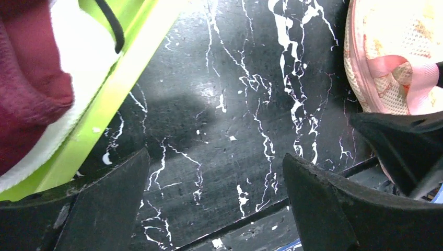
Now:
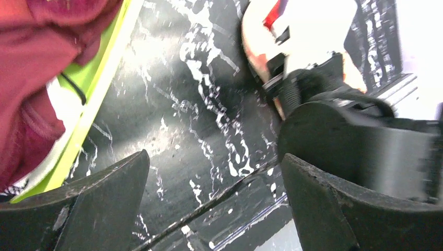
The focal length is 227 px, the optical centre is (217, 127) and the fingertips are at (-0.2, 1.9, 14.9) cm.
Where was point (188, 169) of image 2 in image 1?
[239, 170]
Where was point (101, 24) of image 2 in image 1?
out of view
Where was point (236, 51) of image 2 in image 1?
[342, 14]
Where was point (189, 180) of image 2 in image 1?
[237, 184]
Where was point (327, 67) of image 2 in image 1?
out of view
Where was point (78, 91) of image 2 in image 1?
[111, 24]
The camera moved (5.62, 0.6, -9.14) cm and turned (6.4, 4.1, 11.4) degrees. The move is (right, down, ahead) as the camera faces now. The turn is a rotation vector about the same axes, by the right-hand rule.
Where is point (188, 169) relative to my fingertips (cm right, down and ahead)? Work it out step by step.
Same point in image 1: (239, 170)
Lens distortion: small
With the camera's turn undone = (239, 170) rotated by (-6.4, -4.1, -11.4) degrees = (234, 193)
Shift in x = 234 - 188 = 46 px
Pixels from centre = 234 - 217 = 17 px
Depth = (focal length * move right - pixels from centre * move ahead) / shift = (227 * 5.62 - 17 * (-9.14)) / 46 = (1275.74 - (-155.38)) / 46 = 1431.12 / 46 = 31.1 cm
Right of the camera = (x - centre x) * depth / focal length = (188 - 217) * 31.1 / 227 = -4.0 cm
Down from the camera = (y - centre y) * depth / focal length = (169 - 127) * 31.1 / 227 = 5.8 cm
From the fingertips = (right, down, depth) - fingertips = (-4.0, 5.8, 31.1) - (-0.2, 1.9, 14.9) = (-3.8, 3.9, 16.2) cm
Would the fingertips close on that exact spot? no
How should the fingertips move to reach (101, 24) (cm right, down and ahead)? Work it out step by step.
Same point in image 1: out of view, so can't triangulate
Estimated depth: about 19.8 cm
Right of the camera: about -10.3 cm
Down from the camera: about -9.2 cm
From the fingertips = (right, down, depth) - fingertips = (-10.3, -9.2, 19.8) - (-0.2, 1.9, 14.9) = (-10.1, -11.1, 4.9) cm
Would the fingertips close on that exact spot? no
